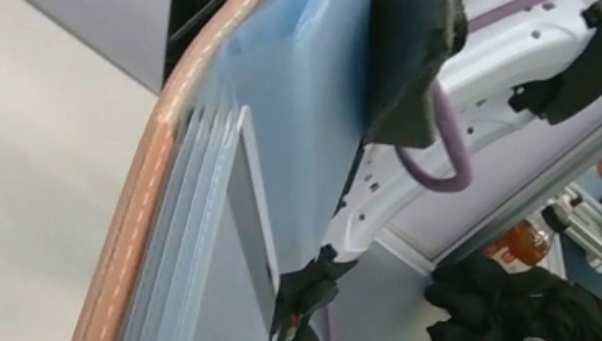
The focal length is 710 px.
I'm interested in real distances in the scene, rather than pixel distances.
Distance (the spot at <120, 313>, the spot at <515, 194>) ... 86.4 centimetres
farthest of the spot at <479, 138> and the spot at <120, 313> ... The spot at <479, 138>
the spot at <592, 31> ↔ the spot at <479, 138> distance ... 12.0 centimetres
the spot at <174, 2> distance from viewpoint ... 22.9 centimetres
